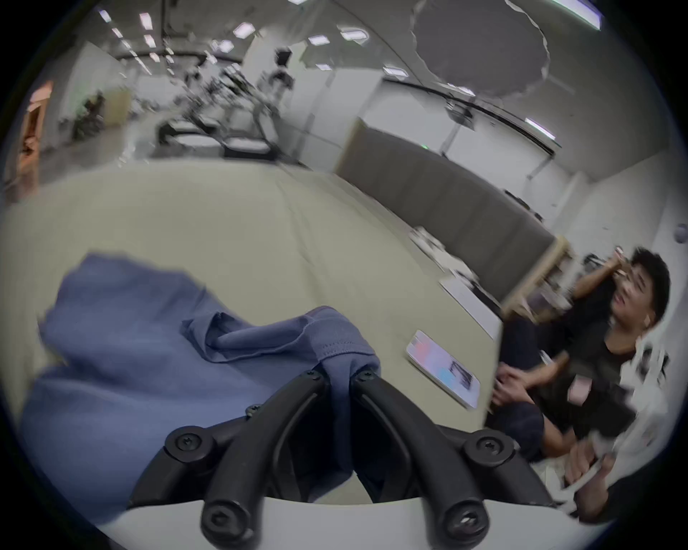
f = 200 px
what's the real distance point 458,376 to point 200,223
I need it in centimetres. 51.8 cm or so.
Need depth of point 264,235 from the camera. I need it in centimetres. It's 36.0 cm away.
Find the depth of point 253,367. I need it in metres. 0.162 m or so.
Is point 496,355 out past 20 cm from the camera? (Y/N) Y
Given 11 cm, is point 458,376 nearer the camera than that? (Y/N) N
